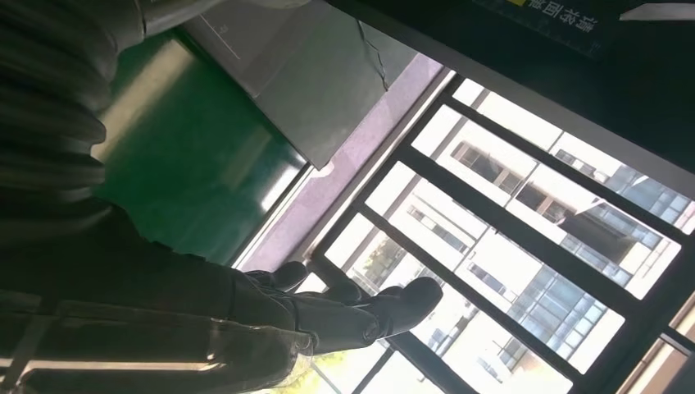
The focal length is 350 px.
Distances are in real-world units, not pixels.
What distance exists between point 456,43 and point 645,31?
155 mm

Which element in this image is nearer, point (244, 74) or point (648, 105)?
point (648, 105)

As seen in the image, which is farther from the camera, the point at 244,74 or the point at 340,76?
the point at 340,76

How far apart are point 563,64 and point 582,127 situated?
59 millimetres

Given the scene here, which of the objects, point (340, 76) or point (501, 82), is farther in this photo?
point (340, 76)

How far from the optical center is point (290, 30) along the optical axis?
43.0 centimetres

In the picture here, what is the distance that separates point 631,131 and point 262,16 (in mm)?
371

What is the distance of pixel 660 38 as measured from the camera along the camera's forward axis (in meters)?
0.294

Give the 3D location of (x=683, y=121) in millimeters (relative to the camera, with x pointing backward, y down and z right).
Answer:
(-278, -63, 268)

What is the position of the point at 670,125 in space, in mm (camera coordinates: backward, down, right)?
(-281, -61, 260)

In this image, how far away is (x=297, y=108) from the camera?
57.4 centimetres

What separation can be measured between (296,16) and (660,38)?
36.0 centimetres

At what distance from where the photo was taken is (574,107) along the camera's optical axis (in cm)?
30.5

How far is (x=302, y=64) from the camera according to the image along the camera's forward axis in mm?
513

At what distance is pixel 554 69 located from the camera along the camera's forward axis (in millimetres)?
317

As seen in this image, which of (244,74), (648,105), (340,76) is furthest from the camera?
(340,76)

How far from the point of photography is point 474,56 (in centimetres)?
34.8

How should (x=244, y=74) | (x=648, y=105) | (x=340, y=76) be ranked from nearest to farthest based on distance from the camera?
1. (x=648, y=105)
2. (x=244, y=74)
3. (x=340, y=76)

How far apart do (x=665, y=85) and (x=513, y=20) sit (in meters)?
0.138

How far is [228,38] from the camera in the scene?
1.202ft

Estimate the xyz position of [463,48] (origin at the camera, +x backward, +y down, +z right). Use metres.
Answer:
(-0.353, -0.155, 0.118)

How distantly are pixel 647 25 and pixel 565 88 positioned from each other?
0.266 ft

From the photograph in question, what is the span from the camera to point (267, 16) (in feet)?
1.277
